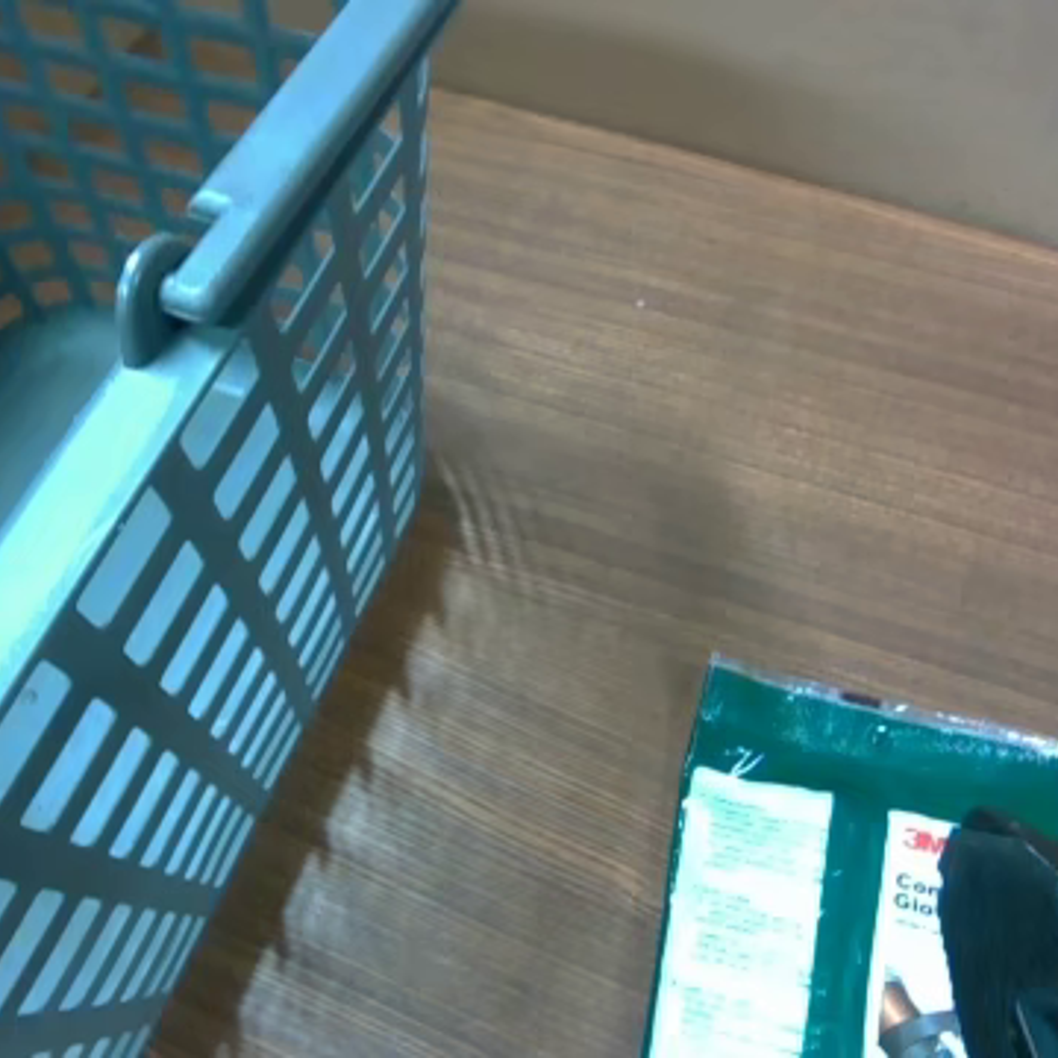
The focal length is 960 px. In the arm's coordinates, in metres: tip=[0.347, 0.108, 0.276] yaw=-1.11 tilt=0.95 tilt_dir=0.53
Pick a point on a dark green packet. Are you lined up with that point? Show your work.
Dark green packet: pixel (839, 777)
Spot straight below the gripper: (518, 992)
Gap right in the picture ≈ 0.126 m
Gap up in the picture ≈ 0.075 m
Picture right, in the arm's axes = (cos(yaw), sin(yaw)) = (cos(-1.11), sin(-1.11)) = (0.445, -0.896)
Picture up, in the arm's axes = (-sin(yaw), cos(yaw)) = (0.896, 0.445)
Move = gap right · picture right + gap up · picture up = 0.126 · (0.445, -0.896) + 0.075 · (0.896, 0.445) = (0.123, -0.080) m
Target = tip + move = (0.347, 0.108) + (0.123, -0.080) = (0.470, 0.028) m
Distance to move = √(0.123² + (-0.080)²) = 0.147 m
Lined up (within 0.02 m)? 0.147 ≥ 0.02, so no
